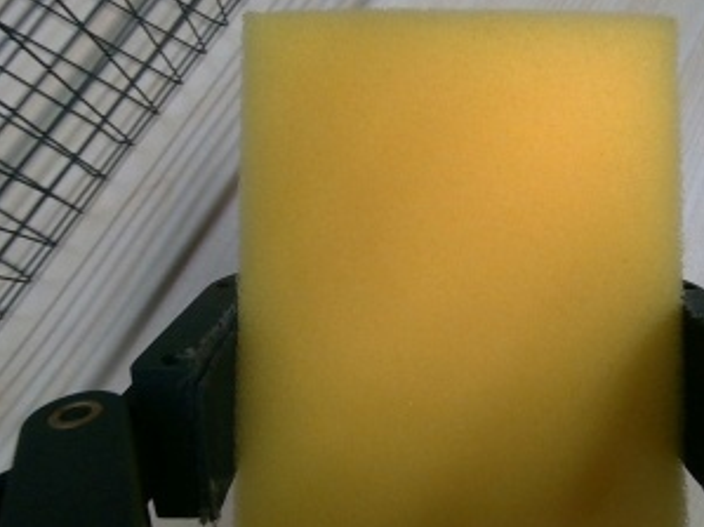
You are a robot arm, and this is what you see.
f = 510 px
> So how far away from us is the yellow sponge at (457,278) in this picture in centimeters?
7 centimetres
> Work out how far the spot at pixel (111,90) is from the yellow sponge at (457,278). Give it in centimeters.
16 centimetres
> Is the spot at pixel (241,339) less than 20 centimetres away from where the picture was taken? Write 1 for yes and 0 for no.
1
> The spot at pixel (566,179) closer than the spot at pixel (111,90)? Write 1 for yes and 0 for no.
1
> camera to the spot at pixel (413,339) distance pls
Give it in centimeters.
7 centimetres
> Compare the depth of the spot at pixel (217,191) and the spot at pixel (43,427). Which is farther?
the spot at pixel (217,191)
